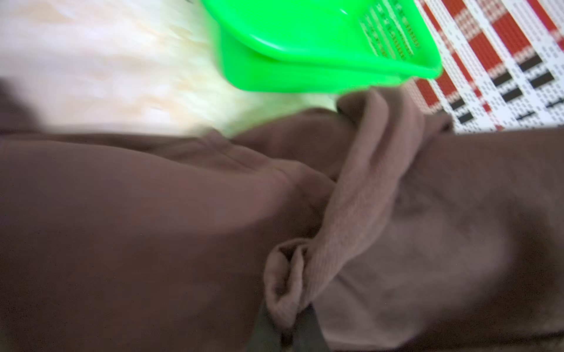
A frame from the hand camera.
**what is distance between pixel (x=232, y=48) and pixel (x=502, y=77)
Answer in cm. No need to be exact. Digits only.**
48

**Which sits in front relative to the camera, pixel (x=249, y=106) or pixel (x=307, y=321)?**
pixel (x=307, y=321)

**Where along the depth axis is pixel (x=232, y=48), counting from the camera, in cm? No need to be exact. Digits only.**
19

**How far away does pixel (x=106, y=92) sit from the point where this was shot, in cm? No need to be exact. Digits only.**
18

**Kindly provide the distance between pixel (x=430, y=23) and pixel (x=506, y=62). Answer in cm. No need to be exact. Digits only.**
16

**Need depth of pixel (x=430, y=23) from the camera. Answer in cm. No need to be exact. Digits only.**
42

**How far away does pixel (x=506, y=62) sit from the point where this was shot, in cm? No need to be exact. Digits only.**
35

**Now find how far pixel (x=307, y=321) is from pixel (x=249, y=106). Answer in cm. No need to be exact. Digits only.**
22

